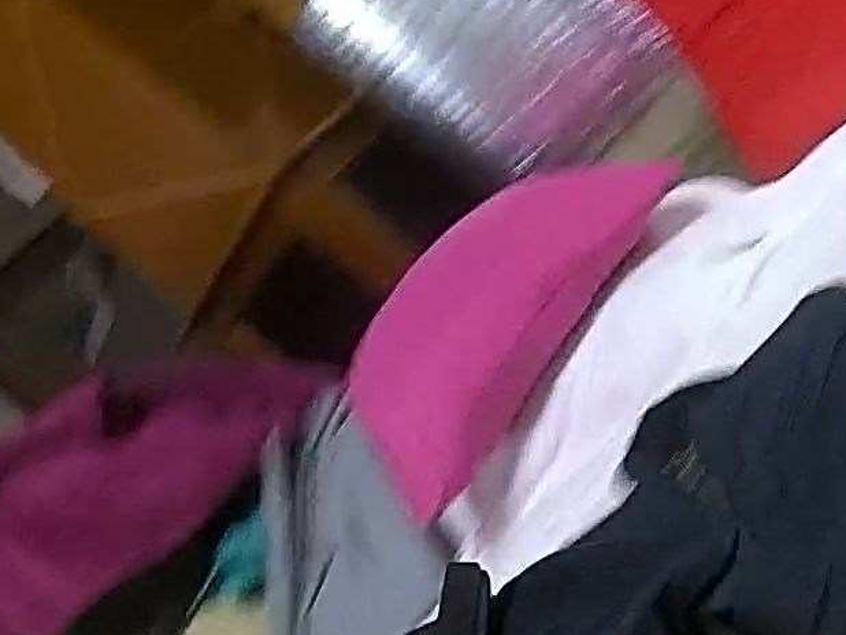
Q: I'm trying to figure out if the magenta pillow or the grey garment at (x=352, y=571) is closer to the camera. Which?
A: The magenta pillow.
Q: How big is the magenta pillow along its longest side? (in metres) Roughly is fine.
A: 0.33 m.
